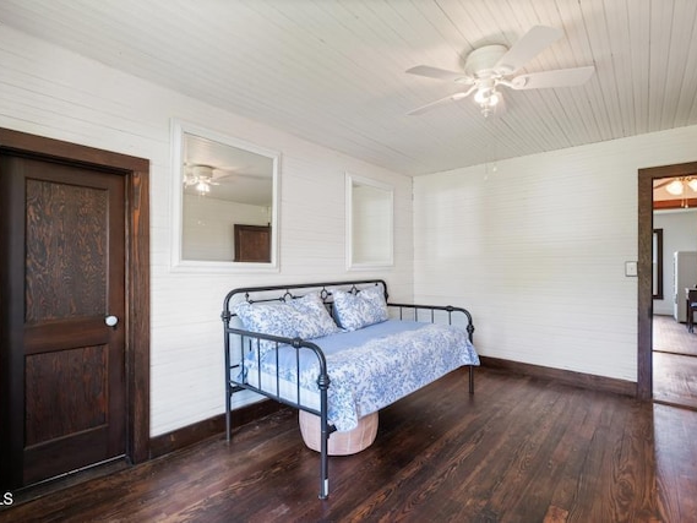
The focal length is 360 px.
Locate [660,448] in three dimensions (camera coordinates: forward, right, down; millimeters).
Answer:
(2537, 2117, 1273)

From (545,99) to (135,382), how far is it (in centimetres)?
353

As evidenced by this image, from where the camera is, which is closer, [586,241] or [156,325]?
[156,325]

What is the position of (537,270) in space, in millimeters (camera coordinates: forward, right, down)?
(4143, 2109, 96)

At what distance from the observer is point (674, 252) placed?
826 centimetres

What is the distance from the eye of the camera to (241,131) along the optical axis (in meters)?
2.97

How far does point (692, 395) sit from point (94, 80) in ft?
18.1

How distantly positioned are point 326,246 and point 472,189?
83.0 inches

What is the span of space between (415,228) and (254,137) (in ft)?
8.89

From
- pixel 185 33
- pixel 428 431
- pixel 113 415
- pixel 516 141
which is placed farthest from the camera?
pixel 516 141

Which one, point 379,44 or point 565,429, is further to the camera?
point 565,429

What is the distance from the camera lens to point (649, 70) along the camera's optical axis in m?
2.38

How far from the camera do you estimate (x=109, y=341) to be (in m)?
2.31

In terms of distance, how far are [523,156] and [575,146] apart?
492 mm

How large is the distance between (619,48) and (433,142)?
1.71m

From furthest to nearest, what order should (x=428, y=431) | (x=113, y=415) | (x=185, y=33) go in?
(x=428, y=431)
(x=113, y=415)
(x=185, y=33)

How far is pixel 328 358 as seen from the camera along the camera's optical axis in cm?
231

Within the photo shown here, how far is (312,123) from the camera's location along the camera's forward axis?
3.15 m

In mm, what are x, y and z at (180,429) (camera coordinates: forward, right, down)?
(2513, -1183, 1180)

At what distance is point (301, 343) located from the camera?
83.6 inches

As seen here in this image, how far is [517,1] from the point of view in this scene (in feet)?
5.73

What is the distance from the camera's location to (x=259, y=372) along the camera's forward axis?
254cm

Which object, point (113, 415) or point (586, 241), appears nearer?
point (113, 415)
